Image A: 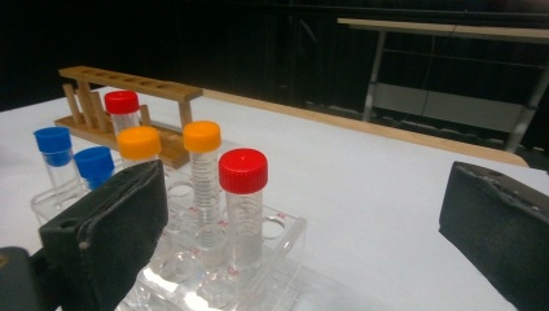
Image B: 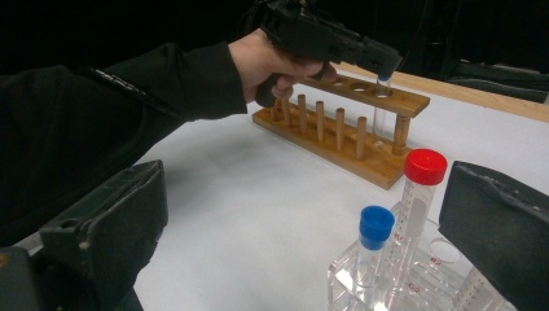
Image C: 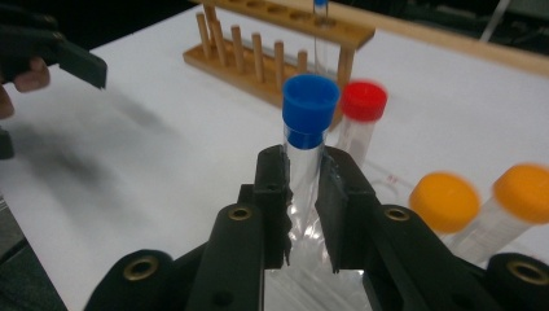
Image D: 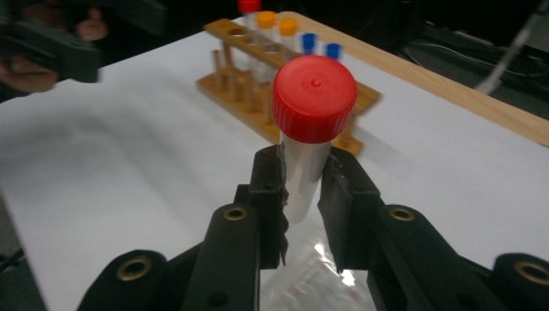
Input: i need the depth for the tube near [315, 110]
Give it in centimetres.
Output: approx. 6.2 cm
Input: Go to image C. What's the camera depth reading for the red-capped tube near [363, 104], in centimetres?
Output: approx. 12.6 cm
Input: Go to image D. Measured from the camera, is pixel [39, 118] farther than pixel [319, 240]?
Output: yes
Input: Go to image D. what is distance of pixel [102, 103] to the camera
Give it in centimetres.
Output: approx. 39.1 cm
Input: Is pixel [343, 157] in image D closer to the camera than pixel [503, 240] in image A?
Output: no
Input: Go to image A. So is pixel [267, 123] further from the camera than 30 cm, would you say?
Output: yes
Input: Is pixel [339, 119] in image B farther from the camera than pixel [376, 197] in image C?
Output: yes
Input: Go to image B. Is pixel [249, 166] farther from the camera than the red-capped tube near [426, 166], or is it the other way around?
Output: pixel [249, 166]
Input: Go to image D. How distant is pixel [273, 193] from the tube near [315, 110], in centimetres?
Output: approx. 2.5 cm
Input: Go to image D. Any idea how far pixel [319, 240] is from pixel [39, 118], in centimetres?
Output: approx. 39.6 cm
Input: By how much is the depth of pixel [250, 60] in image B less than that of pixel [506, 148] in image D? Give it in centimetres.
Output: 7.3 cm
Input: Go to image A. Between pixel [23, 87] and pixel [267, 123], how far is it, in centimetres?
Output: approx. 98.7 cm
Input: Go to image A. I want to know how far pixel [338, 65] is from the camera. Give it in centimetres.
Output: approx. 214.3 cm
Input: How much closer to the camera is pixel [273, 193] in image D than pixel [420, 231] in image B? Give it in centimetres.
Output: 10.6 cm
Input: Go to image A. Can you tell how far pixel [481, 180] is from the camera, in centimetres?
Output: approx. 7.3 cm
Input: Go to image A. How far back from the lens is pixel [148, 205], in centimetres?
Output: approx. 7.6 cm
